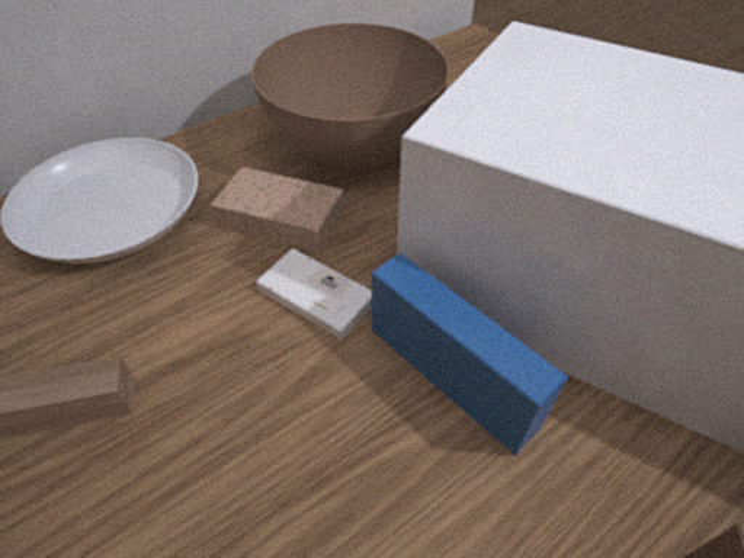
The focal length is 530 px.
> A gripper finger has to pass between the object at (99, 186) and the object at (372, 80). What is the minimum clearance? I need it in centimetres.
5.8 cm
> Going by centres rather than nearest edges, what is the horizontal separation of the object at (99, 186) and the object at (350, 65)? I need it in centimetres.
17.1 cm
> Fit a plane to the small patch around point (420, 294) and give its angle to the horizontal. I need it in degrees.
0 deg
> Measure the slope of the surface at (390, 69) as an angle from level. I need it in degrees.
65 deg
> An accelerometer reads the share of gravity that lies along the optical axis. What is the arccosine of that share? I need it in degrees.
41 deg
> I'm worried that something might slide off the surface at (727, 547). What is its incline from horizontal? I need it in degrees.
90 deg
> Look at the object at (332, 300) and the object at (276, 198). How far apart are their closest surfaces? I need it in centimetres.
0.8 cm
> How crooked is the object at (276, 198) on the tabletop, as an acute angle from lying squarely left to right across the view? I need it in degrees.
19 deg
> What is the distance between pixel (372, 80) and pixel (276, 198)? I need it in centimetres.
14.2 cm
